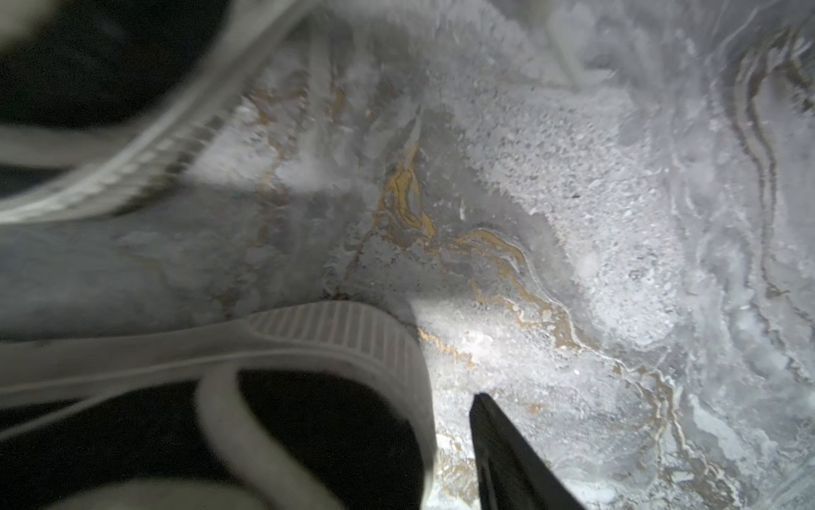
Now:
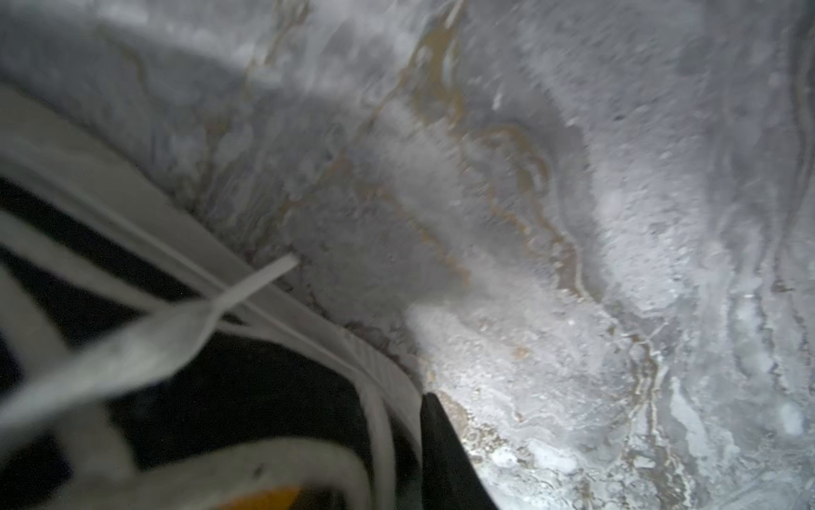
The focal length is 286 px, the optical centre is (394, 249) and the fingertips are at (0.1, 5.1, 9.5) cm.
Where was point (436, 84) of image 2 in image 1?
[405, 215]
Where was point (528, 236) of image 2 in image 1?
[517, 312]
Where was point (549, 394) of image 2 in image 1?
[572, 437]
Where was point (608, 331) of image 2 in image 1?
[614, 370]
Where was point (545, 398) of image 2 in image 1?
[569, 442]
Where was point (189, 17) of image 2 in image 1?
[191, 224]
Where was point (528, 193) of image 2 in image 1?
[508, 277]
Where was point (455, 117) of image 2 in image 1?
[428, 235]
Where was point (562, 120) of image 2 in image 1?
[524, 212]
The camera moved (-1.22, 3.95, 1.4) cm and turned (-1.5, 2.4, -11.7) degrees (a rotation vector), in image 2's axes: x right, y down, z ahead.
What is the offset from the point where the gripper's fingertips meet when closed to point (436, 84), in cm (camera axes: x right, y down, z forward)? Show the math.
In image 1: (405, 215)
Lens distortion: small
Corrected for the turn = (405, 215) rotated by (1.5, -2.4, 11.7) degrees = (401, 209)
Parallax in y = 209 − 84 = 125 px
Pixels from centre = 209 − 249 = -40 px
Depth = (focal length × move down − pixels from centre × move ahead) / parallax = (286 × 3.95 − (-40) × 1.4) / 125 = (1129.7 − (-56)) / 125 = 1185.7 / 125 = 9.5 cm
Right of the camera ≈ 1.4 cm
Down from the camera ≈ -5.1 cm
Offset = (right, down, depth) − fingertips = (1.4, -5.1, 9.5) − (0.1, 5.1, 9.5) = (1.3, -10.2, 0.0) cm
Between the fingers? no
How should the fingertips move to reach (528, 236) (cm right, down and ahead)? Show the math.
In image 1: (517, 312)
Lens distortion: small
Corrected for the turn = (517, 312) rotated by (1.5, -2.4, 11.7) degrees = (488, 325)
Parallax in y = 325 − 236 = 89 px
Pixels from centre = 325 − 249 = 76 px
Depth = (focal length × move down − pixels from centre × move ahead) / parallax = (286 × 3.95 − 76 × 1.4) / 89 = (1129.7 − 106.4) / 89 = 1023.3 / 89 = 11.5 cm
Right of the camera = (x − centre x) × depth / focal length = (528 − 394) × 11.5 / 286 = 5.4 cm
Down from the camera = (y − centre y) × depth / focal length = (236 − 249) × 11.5 / 286 = -0.5 cm
Offset = (right, down, depth) − fingertips = (5.4, -0.5, 11.5) − (0.1, 5.1, 9.5) = (5.3, -5.6, 2.0) cm
Between the fingers? no
